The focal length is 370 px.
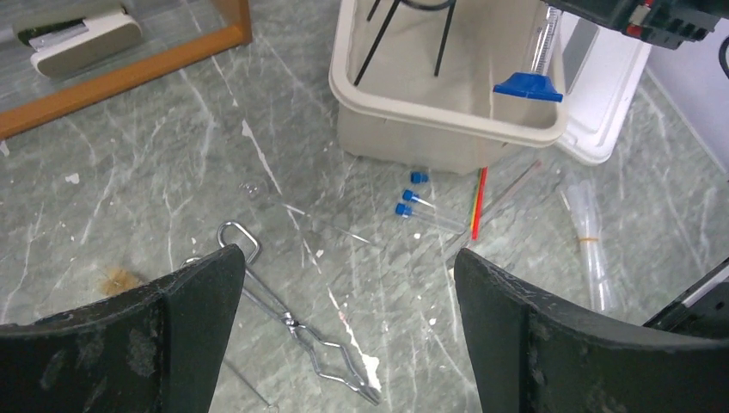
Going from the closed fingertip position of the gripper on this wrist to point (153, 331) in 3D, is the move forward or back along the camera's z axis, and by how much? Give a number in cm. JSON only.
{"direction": "back", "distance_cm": 6.5}

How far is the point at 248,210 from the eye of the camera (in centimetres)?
39.7

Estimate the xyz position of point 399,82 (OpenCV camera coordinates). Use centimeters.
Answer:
(4.6, -16.4, 48.0)

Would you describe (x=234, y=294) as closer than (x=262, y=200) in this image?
Yes

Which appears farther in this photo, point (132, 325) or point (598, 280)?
point (598, 280)

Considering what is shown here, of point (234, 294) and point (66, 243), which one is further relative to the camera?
point (66, 243)

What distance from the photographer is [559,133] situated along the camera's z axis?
1.060 feet

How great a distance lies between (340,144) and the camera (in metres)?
0.421

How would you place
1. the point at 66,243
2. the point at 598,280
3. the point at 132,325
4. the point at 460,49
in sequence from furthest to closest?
the point at 460,49, the point at 598,280, the point at 66,243, the point at 132,325

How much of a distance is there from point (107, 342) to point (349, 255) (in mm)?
338

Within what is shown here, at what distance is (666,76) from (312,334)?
0.666 meters

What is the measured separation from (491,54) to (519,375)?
474mm

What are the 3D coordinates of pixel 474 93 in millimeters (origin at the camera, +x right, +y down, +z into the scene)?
(149, -154, 494)

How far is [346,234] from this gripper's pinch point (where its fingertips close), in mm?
261

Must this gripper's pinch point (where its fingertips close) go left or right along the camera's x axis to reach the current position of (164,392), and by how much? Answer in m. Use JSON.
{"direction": "left", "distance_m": 0.042}

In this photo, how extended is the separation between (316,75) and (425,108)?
0.210 m

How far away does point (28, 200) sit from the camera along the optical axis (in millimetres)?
358

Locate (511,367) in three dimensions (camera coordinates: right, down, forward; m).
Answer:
(0.037, 0.039, 0.091)

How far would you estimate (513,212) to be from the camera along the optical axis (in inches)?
18.08

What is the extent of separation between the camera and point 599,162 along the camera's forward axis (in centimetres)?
49.7

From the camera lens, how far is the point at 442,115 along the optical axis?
11.97 inches

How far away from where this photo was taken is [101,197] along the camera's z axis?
0.372 m

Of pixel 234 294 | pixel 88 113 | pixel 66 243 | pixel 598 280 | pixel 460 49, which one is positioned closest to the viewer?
pixel 234 294

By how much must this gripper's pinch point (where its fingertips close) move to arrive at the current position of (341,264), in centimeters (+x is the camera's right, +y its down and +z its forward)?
(-1.7, 4.2, 25.0)

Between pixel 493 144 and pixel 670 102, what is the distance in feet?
1.436

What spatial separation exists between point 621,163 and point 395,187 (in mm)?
338

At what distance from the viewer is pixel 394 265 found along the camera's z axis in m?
0.411
